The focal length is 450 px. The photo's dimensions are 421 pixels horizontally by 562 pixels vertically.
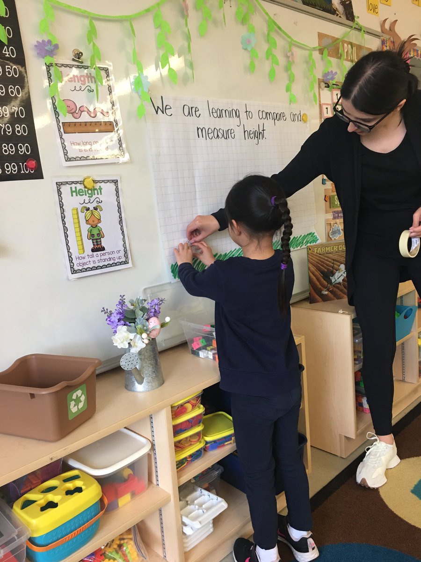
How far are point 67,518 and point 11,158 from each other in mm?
808

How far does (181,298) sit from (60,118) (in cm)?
63

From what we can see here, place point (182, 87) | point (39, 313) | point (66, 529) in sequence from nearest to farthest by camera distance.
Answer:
point (66, 529) < point (39, 313) < point (182, 87)

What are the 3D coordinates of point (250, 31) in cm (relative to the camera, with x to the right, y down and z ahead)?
(14, -87, 157)

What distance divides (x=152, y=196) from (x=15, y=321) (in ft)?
1.71

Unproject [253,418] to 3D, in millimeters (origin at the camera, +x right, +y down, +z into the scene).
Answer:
(115, 370, 1216)

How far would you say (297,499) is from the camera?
1.28 metres

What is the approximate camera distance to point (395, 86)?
1211 mm

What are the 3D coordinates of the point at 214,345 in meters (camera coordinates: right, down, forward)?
(0.01, 0.20, 1.38)

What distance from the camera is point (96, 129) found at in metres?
1.20

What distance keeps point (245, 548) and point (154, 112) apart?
129 centimetres

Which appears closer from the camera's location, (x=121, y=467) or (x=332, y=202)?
(x=121, y=467)

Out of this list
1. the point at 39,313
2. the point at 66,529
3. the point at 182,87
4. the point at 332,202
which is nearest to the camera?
the point at 66,529

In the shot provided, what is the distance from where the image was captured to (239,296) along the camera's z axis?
1170mm

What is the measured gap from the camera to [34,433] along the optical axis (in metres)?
0.95

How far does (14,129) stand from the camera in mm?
1061

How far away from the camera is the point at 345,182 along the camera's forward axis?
4.91ft

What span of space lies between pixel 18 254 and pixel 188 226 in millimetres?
532

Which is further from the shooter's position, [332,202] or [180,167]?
[332,202]

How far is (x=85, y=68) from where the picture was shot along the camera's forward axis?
1.17m

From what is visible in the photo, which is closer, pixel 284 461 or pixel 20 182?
pixel 20 182

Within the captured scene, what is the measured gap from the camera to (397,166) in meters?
1.42

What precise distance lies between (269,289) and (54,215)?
1.91ft
